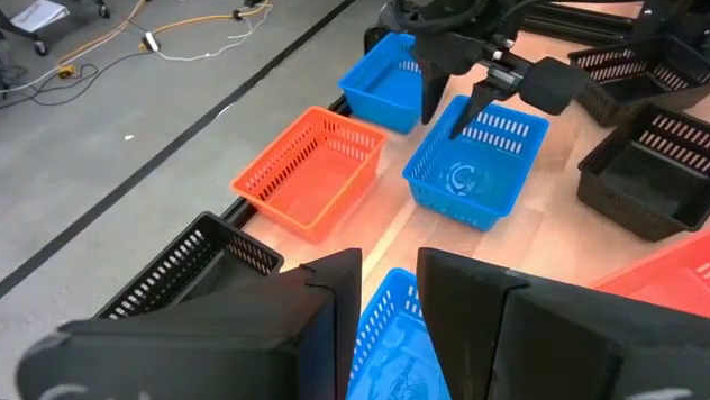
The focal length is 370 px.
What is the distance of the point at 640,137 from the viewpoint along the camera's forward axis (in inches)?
18.26

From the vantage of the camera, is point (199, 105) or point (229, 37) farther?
point (229, 37)

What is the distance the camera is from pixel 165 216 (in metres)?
1.443

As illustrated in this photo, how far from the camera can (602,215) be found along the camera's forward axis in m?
0.428

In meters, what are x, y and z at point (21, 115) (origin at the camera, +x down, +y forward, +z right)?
(-0.460, 1.966, -1.807)

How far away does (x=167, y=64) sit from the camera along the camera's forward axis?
216.7 cm

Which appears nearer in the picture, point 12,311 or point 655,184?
point 655,184

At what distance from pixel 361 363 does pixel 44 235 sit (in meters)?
1.649

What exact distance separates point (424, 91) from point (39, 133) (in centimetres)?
224.2

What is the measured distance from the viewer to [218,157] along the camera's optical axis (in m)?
1.624

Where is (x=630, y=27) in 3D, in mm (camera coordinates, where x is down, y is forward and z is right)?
(-273, 569, 436)

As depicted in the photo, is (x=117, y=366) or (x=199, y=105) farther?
(x=199, y=105)

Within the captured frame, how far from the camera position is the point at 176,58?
2.199 m

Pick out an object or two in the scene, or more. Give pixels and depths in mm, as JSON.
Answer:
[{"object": "basket", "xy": [479, 160], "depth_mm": 485}]

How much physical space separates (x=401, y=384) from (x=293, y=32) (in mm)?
2386

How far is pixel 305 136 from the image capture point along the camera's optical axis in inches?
19.65

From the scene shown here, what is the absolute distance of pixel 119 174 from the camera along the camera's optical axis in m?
1.600

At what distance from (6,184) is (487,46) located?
7.017ft
